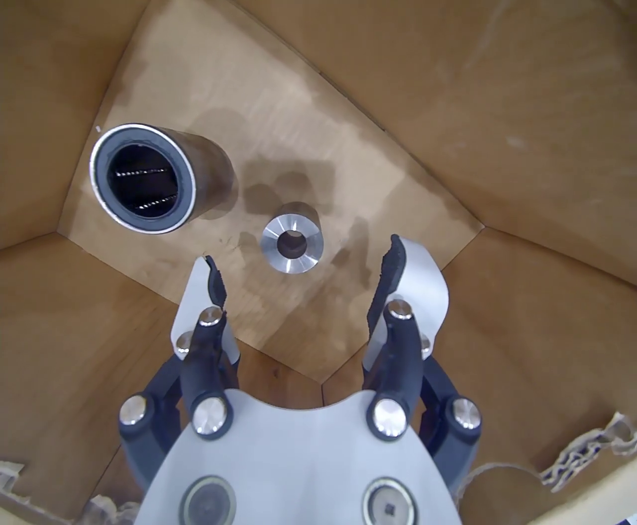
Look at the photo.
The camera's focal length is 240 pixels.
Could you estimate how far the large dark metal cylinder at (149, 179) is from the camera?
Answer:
13.3 centimetres.
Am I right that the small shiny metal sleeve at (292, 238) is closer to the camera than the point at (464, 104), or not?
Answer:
No.
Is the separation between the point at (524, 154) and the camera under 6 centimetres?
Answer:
No.
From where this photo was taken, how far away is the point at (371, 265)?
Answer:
20.0 centimetres.
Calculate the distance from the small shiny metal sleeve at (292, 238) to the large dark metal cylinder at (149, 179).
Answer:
8.9 centimetres.
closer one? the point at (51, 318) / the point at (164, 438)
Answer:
The point at (164, 438).
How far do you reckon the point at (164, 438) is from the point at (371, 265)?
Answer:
17.0 centimetres.
